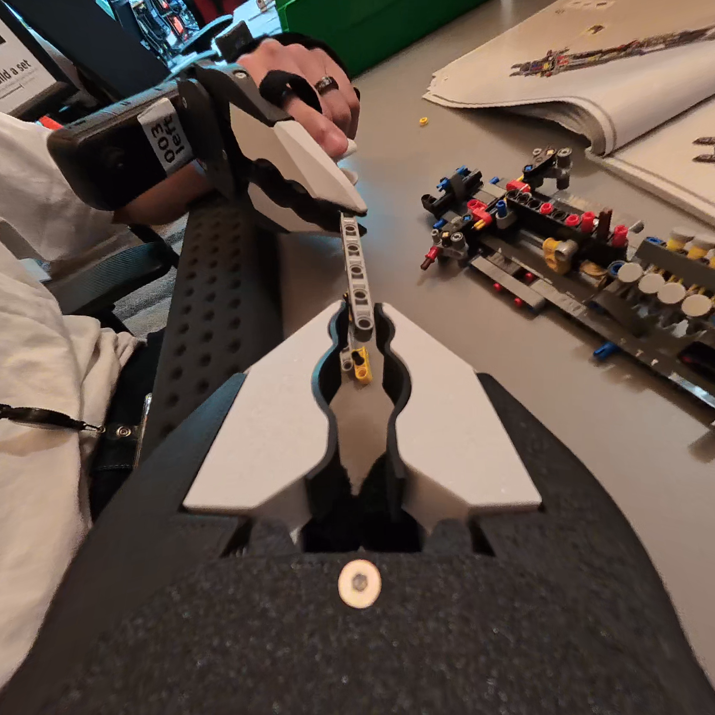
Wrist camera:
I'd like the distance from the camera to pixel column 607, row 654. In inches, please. 1.7
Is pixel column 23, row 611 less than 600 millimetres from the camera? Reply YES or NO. YES
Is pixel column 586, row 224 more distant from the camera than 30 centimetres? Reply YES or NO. NO
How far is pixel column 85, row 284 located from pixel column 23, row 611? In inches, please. 15.1
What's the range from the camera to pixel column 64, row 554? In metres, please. 0.251
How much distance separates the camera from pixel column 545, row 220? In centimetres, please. 17.6
